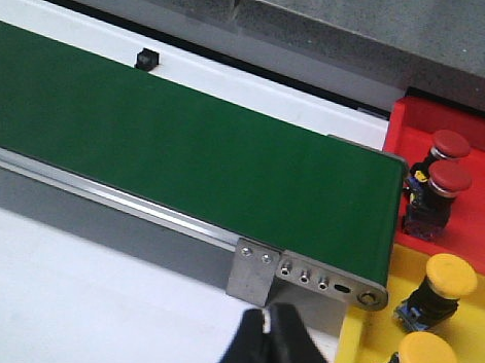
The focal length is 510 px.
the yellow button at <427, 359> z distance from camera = 12 inches
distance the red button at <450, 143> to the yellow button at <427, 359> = 9 inches
